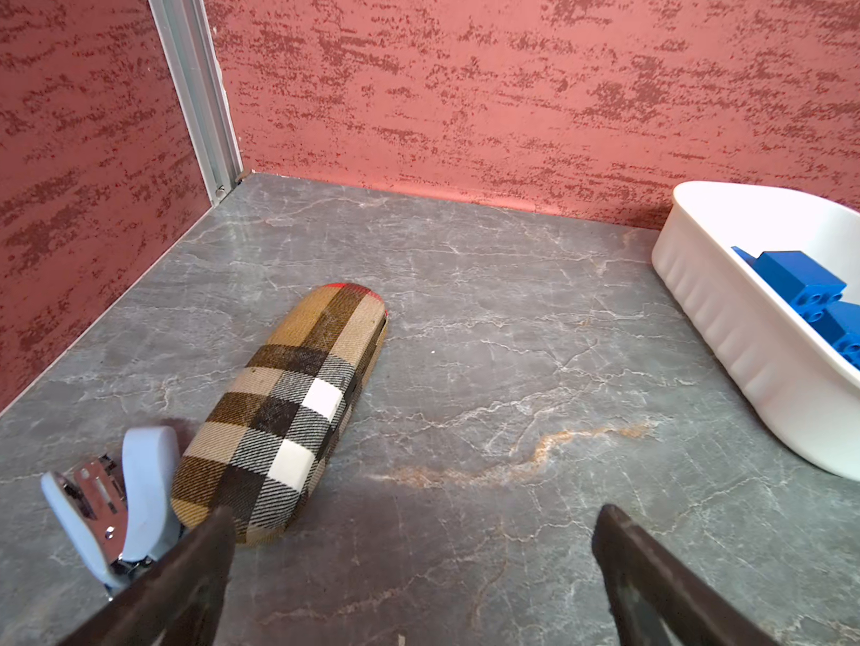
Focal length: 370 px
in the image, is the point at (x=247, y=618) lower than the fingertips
yes
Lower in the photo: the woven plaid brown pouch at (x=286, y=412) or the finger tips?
the finger tips
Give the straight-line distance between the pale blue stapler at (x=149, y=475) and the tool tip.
134 millimetres
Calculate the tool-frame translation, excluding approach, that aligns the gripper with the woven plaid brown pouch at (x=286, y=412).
left 59 millimetres and down 28 millimetres
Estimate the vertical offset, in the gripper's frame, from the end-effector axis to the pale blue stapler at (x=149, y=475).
down 41 millimetres
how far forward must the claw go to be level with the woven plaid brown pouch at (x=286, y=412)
76 millimetres
